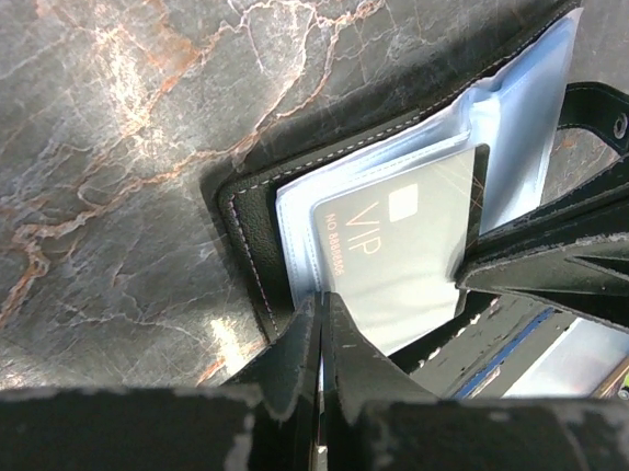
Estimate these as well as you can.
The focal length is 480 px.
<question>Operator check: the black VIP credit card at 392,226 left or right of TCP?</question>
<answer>Right</answer>
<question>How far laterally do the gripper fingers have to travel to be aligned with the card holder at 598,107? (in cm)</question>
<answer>11.5 cm right</answer>
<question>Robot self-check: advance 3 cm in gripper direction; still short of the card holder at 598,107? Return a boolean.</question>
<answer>True</answer>
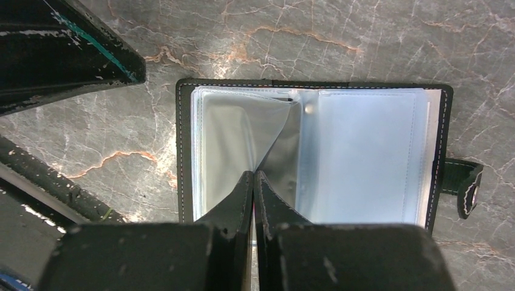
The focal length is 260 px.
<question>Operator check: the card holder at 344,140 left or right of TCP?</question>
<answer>Right</answer>
